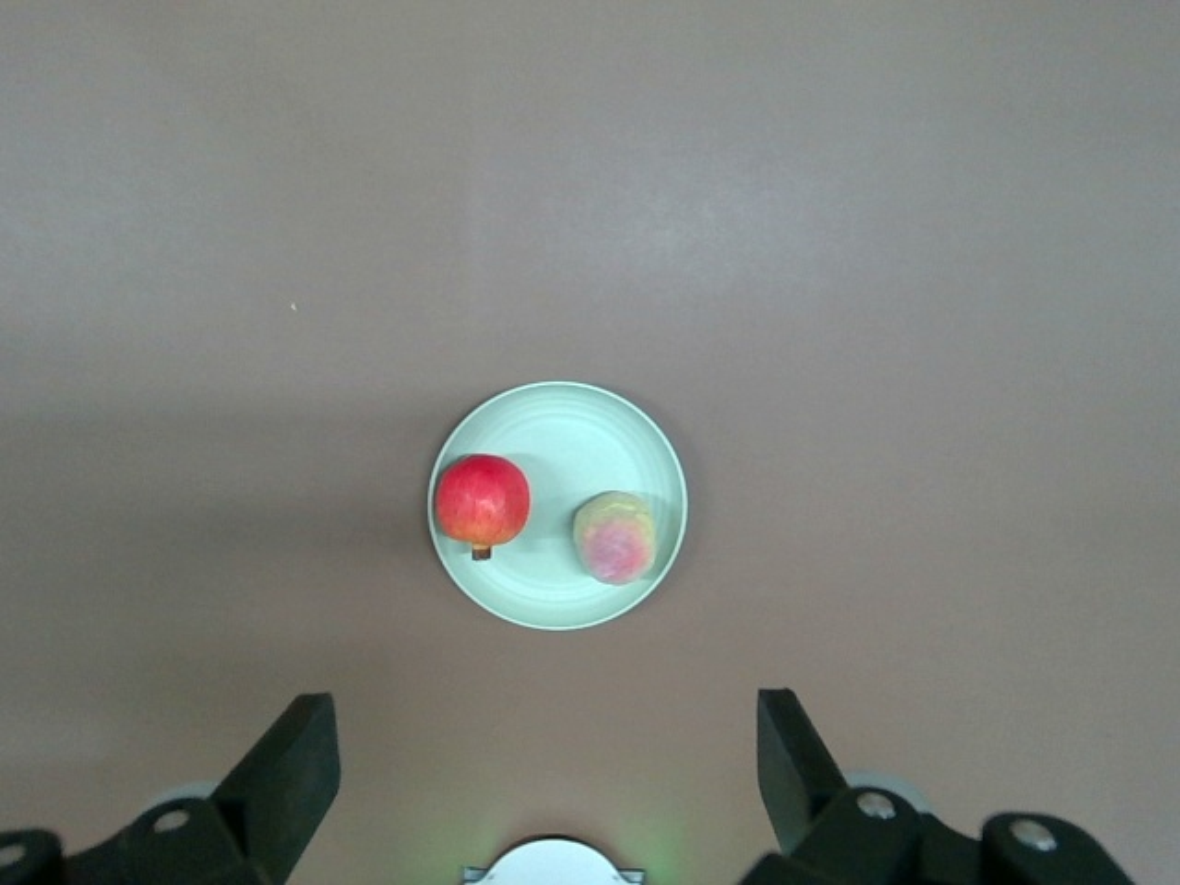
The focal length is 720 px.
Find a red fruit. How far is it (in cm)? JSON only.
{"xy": [482, 496], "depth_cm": 57.2}
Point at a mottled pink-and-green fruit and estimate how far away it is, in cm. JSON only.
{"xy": [613, 524], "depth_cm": 58.8}
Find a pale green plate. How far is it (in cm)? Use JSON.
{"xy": [579, 441], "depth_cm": 62.8}
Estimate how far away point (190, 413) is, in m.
0.615
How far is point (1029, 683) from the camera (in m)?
0.692
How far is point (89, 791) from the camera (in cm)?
67.7
